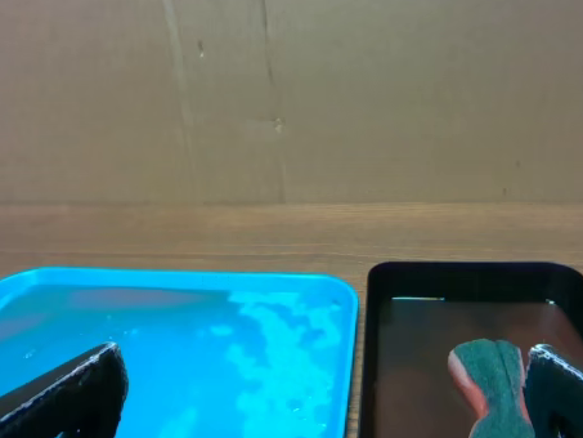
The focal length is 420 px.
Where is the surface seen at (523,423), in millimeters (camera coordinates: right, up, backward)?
(147, -129, -253)

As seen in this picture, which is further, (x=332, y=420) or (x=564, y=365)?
(x=332, y=420)

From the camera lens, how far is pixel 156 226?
643 millimetres

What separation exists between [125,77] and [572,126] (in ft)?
2.12

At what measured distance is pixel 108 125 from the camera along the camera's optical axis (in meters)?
0.69

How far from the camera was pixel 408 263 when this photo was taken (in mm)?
392

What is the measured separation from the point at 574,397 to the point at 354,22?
1.814 ft

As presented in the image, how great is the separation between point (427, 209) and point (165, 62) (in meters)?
0.44

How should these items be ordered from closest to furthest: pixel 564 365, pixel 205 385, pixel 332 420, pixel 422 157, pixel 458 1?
pixel 564 365 → pixel 332 420 → pixel 205 385 → pixel 458 1 → pixel 422 157

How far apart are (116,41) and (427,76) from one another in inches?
17.77

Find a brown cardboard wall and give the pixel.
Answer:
(327, 88)

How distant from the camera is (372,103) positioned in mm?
580

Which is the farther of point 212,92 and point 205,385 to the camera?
point 212,92

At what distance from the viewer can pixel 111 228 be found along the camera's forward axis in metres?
0.65

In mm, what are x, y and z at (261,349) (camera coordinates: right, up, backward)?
(-25, -115, -371)

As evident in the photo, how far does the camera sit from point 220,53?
59.8 centimetres

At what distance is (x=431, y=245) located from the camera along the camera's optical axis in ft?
1.66

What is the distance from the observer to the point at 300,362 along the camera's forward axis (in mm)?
353
